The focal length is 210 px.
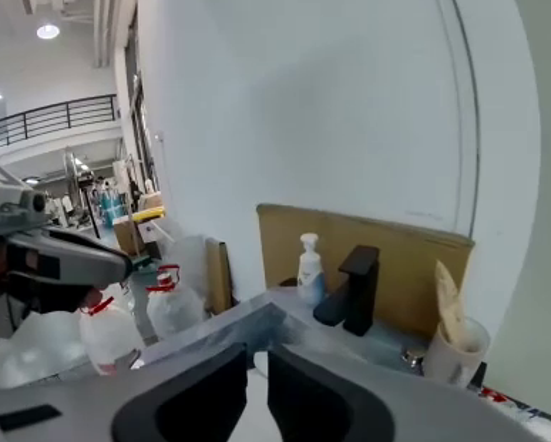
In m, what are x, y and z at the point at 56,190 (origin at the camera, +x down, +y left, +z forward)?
(-0.923, 5.557, 3.922)

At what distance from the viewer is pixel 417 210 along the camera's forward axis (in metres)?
0.381

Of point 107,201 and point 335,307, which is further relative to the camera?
point 107,201

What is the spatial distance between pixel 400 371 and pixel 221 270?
1.003 metres

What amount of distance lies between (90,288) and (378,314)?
1.729ft

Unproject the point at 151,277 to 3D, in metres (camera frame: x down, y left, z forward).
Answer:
(0.546, 1.222, 1.871)

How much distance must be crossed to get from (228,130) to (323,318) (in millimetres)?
781

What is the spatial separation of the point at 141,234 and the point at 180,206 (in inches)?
34.33

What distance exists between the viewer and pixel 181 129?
125.5cm

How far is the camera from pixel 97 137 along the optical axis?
5012 millimetres

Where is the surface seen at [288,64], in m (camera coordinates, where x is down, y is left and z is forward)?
(-0.426, -0.042, 0.527)

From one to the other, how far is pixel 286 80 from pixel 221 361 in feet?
2.132

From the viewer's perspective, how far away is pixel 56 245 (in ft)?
0.412

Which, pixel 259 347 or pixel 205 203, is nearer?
pixel 259 347

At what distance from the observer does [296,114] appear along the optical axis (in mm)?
554

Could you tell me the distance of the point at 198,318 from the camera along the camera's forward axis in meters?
0.957

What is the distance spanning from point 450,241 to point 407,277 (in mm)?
108

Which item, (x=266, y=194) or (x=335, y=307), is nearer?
(x=335, y=307)

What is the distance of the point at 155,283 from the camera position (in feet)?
5.744

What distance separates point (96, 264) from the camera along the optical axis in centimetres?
14.7

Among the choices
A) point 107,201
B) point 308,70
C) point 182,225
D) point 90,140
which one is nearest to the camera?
point 308,70

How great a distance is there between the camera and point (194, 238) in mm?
1228

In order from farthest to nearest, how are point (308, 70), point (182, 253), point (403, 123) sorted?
1. point (182, 253)
2. point (308, 70)
3. point (403, 123)
